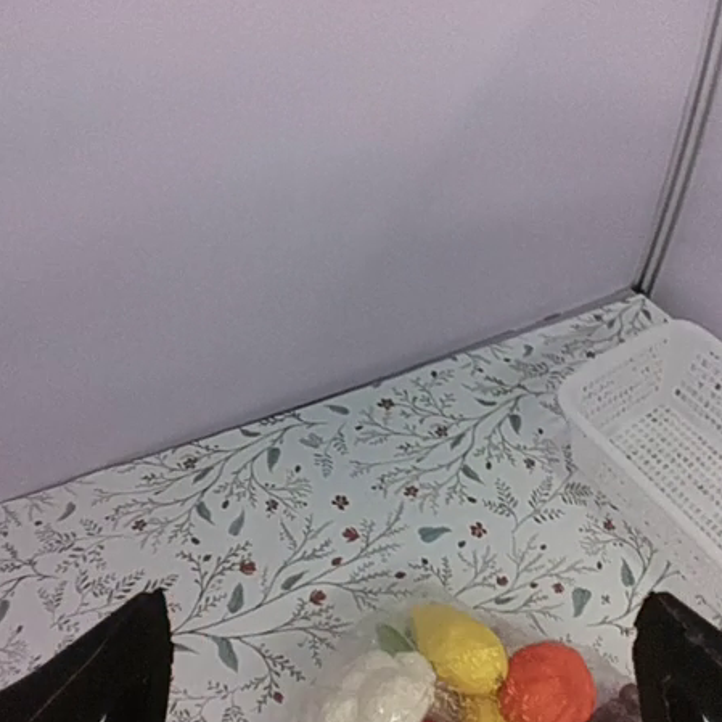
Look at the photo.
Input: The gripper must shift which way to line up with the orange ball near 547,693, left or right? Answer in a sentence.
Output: With respect to the fingers, the orange ball near 547,693 is located on the right.
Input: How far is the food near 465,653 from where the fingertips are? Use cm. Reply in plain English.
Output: Straight-line range from the fingertips to the food near 465,653: 30.9 cm.
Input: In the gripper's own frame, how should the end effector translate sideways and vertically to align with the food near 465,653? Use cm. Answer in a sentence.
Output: The alignment correction needed for the food near 465,653 in gripper coordinates is 4.5 cm to the right and 25.9 cm down.
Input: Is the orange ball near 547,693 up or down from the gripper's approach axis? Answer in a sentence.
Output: To aim directly at the orange ball near 547,693, the end effector must shift, in its own frame, down.
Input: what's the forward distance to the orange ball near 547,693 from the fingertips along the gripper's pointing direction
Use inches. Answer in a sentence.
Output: Along the tool axis, the orange ball near 547,693 sits beyond the tool tip by 5.3 in.
